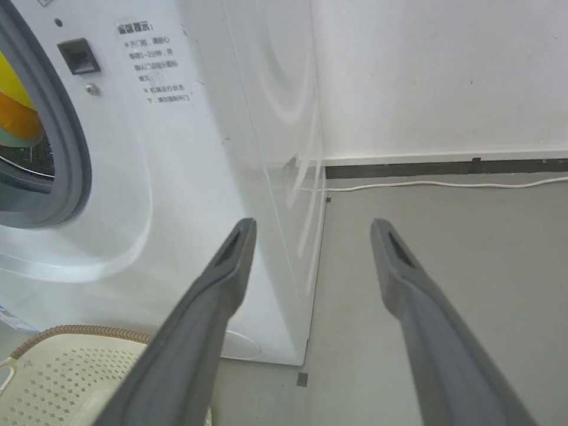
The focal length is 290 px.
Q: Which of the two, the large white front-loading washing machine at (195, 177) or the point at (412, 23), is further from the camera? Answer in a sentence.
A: Measured from the camera, the farther of the large white front-loading washing machine at (195, 177) and the point at (412, 23) is the point at (412, 23).
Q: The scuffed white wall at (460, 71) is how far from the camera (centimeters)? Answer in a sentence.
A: The distance between the lens and the scuffed white wall at (460, 71) is 58.8 cm.
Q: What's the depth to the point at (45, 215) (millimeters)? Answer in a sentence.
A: The z-distance from the camera to the point at (45, 215) is 346 mm.
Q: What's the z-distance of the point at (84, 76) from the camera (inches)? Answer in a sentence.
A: The point at (84, 76) lies at roughly 9.1 in from the camera.
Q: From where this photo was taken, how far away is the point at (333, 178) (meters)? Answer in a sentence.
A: The camera sees the point at (333, 178) at a depth of 0.813 m.
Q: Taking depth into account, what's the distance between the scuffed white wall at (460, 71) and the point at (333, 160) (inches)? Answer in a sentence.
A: Going straight from the scuffed white wall at (460, 71) to the point at (333, 160) covers 13.3 in.
